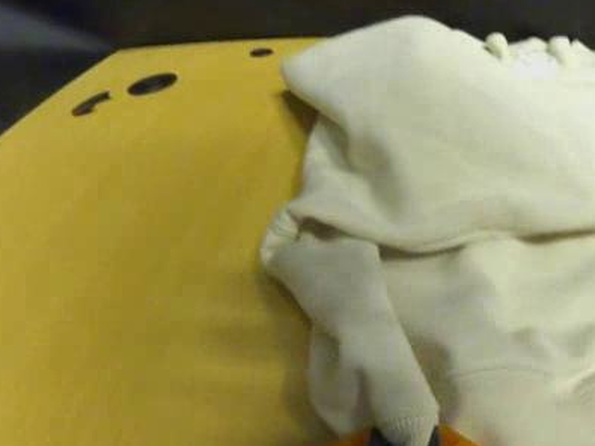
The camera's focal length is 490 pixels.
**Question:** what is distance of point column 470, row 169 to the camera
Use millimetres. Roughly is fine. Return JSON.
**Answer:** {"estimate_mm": 246}

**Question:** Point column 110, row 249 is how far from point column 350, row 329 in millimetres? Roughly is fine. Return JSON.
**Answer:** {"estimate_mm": 170}

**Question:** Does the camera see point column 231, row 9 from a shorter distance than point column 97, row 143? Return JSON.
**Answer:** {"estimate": false}

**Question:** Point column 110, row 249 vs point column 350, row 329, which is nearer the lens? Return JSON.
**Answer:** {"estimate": "point column 350, row 329"}

